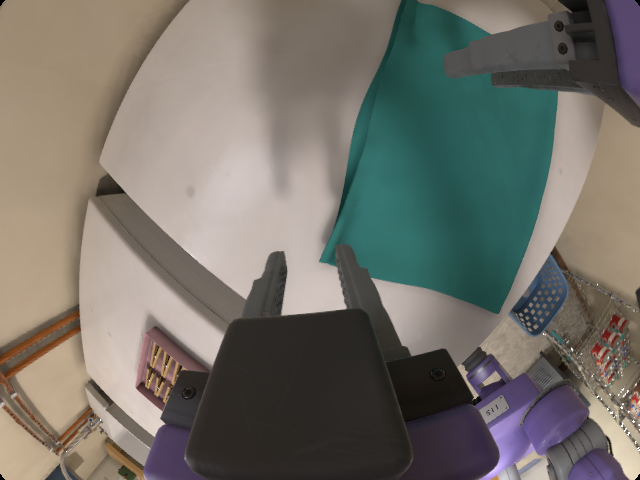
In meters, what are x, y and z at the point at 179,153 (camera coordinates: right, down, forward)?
(-0.152, -0.094, 0.217)

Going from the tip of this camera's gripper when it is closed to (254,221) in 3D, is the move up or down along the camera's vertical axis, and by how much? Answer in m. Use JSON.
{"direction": "up", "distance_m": 0.031}

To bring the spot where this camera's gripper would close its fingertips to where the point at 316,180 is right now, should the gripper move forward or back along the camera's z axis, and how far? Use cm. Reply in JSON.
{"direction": "forward", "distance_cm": 3.9}

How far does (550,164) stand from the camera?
168mm

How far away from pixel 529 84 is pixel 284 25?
0.23 metres

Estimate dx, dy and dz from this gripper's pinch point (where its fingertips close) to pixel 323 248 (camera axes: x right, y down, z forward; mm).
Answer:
(10, -5, 51)

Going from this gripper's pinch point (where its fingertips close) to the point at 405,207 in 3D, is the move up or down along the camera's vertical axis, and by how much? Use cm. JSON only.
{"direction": "up", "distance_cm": 4.2}

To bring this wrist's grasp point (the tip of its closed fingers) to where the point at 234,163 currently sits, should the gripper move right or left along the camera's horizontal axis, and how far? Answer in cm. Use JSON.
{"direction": "left", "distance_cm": 7.6}

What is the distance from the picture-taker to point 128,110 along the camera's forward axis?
8.37 inches

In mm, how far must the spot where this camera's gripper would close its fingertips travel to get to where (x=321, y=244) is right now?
52

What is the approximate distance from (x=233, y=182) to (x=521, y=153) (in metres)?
0.29

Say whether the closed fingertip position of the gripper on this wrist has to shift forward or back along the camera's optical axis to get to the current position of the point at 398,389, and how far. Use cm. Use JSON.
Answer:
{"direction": "back", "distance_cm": 11.9}

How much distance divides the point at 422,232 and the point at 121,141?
38.1 centimetres

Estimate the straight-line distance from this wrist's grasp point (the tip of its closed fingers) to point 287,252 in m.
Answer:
0.06

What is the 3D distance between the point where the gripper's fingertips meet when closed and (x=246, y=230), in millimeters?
89

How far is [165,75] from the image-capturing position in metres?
0.20

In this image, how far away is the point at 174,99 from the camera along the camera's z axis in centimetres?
20.4

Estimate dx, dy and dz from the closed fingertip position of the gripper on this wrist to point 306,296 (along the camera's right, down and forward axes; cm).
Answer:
(-0.7, 4.3, 6.3)

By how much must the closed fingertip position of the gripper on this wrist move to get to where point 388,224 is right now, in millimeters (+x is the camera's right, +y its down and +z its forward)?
(67, -27, 37)

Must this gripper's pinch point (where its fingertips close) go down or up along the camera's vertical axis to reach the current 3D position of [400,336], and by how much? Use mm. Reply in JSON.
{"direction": "down", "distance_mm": 89}
